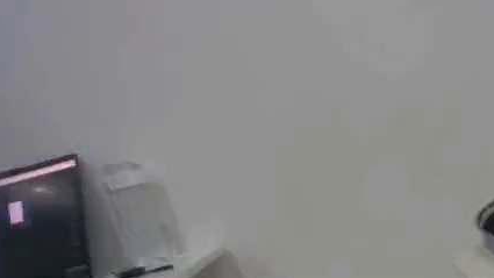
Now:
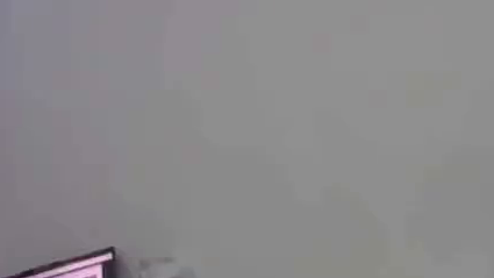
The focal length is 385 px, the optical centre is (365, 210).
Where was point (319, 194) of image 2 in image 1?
[287, 102]
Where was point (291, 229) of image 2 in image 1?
[259, 138]
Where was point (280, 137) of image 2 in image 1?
[247, 39]
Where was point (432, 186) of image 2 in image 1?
[403, 96]
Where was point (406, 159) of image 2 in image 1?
[377, 67]
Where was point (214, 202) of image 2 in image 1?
[179, 109]
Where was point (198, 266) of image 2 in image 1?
[165, 175]
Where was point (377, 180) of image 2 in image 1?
[347, 89]
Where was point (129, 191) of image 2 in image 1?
[88, 94]
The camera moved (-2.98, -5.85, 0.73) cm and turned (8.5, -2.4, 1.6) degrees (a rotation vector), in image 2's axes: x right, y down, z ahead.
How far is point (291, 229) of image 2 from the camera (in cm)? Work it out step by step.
In image 1: (259, 138)
Lens distortion: small
Corrected for the turn = (259, 138) rotated by (-8.5, 2.4, -1.6) degrees = (277, 199)
Parallax in y = 199 − 229 = -30 px
Pixels from centre = 199 − 210 = -11 px
Depth = (focal length × move down − pixels from centre × move ahead) / parallax = (385 × (-5.85) − (-11) × 0.73) / (-30) = (-2252.25 − (-8.03)) / (-30) = -2244.22 / (-30) = 74.8 cm
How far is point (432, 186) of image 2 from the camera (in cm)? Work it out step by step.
In image 1: (403, 96)
Lens distortion: small
Corrected for the turn = (403, 96) rotated by (-8.5, 2.4, -1.6) degrees = (416, 154)
Parallax in y = 154 − 186 = -32 px
Pixels from centre = 154 − 210 = -56 px
Depth = (focal length × move down − pixels from centre × move ahead) / parallax = (385 × (-5.85) − (-56) × 0.73) / (-32) = (-2252.25 − (-40.88)) / (-32) = -2211.37 / (-32) = 69.1 cm
